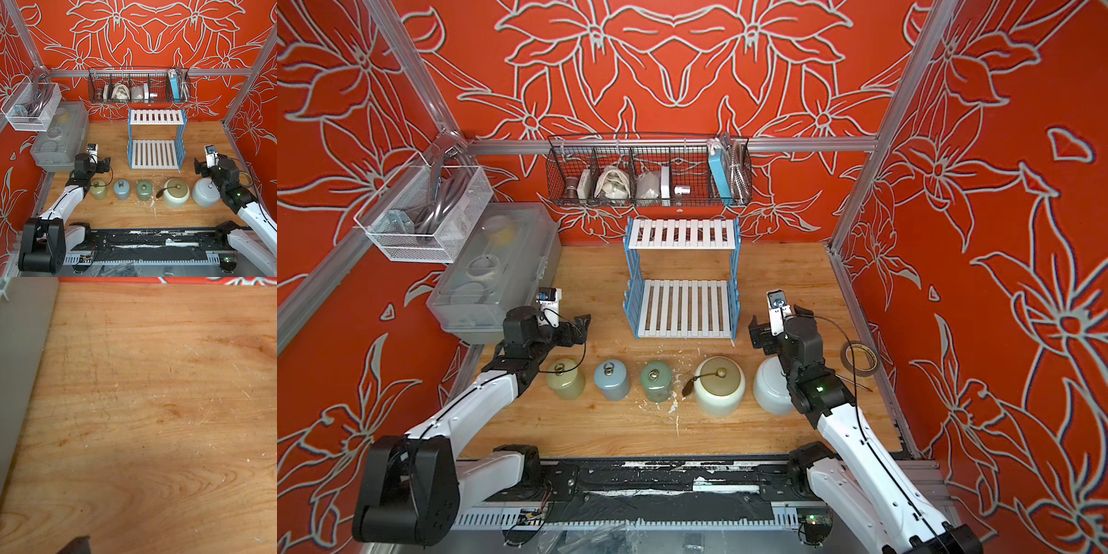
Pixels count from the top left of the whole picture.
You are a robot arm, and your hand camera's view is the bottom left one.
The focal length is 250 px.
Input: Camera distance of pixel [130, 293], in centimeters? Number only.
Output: 40.3
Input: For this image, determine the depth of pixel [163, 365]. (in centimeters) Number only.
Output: 32.0
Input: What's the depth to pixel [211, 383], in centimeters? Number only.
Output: 29.6
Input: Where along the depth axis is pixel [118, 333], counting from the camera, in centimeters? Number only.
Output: 35.9
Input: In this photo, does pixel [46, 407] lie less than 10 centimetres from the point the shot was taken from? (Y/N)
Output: N
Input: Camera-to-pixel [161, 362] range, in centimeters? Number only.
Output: 32.2
